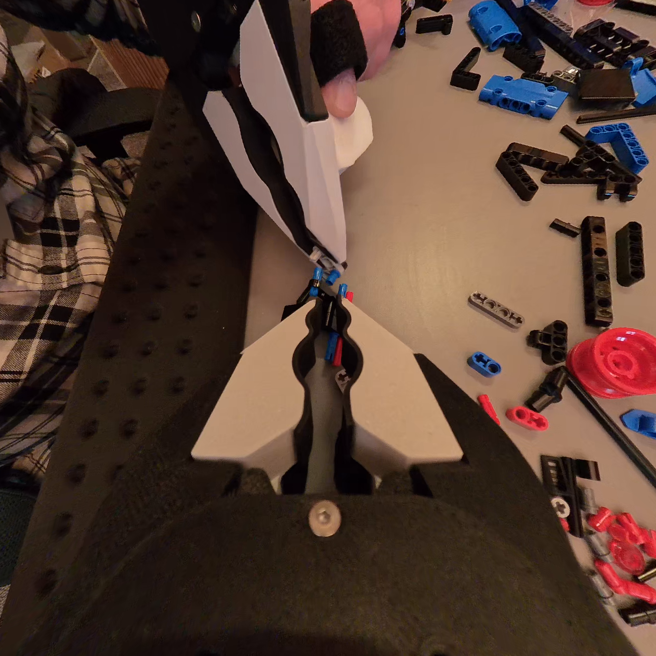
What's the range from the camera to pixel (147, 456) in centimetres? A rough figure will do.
The distance from the camera to pixel (147, 456) is 6 cm.
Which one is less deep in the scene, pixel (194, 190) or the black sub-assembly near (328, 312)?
When pixel (194, 190) and the black sub-assembly near (328, 312) are compared by distance to the camera, the closer is the black sub-assembly near (328, 312).
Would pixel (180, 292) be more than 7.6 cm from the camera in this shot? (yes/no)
yes
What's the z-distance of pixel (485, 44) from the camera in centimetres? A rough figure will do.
Pixel (485, 44) appears at a camera distance of 24 cm.
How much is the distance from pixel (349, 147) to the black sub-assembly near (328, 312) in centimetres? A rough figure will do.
The distance separating pixel (349, 147) and the black sub-assembly near (328, 312) is roughly 9 cm.
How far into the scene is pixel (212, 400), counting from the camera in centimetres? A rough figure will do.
The distance between the camera and pixel (212, 400) comes out to 8 cm.
